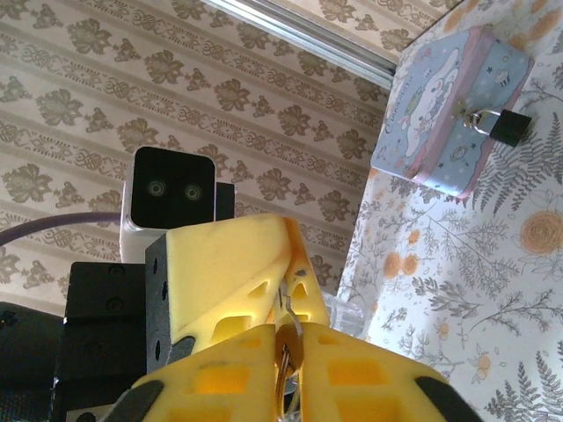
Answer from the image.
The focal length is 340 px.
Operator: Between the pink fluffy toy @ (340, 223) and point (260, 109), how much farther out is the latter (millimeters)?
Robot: I can't find the pink fluffy toy in this picture.
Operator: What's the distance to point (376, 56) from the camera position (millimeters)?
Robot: around 739 mm
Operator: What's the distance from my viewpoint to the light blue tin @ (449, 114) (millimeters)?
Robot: around 363 mm
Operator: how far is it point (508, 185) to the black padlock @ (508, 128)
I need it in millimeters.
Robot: around 58 mm
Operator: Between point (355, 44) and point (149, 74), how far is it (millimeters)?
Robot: around 424 mm
